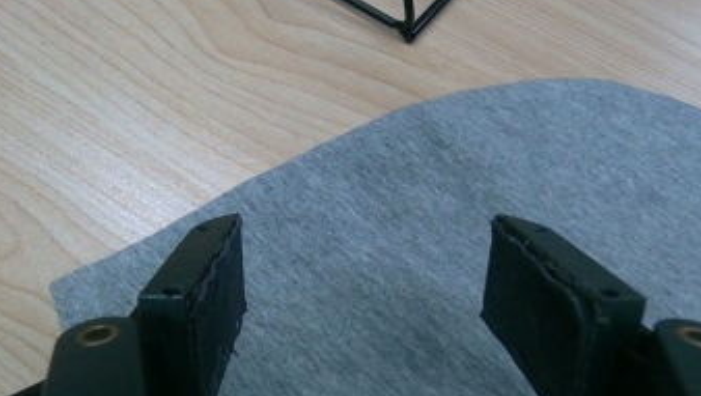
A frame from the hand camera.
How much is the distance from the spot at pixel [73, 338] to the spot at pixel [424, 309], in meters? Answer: 0.09 meters
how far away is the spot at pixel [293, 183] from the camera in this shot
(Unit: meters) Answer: 0.13 meters
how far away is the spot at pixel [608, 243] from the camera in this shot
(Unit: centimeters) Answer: 14 centimeters
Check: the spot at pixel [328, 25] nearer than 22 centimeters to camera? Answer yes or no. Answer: Yes
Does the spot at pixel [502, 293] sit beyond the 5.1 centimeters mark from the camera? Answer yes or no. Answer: Yes
